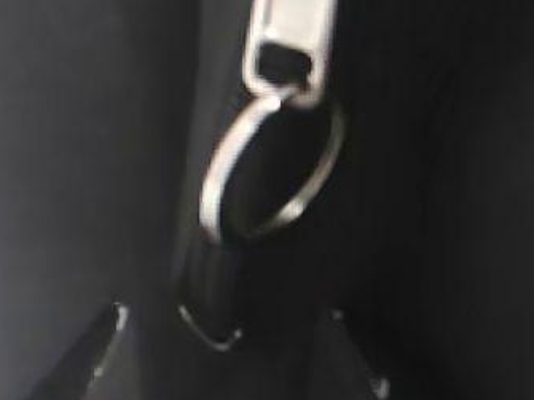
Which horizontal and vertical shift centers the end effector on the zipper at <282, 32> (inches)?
Right: 0.2 inches / up: 2.1 inches
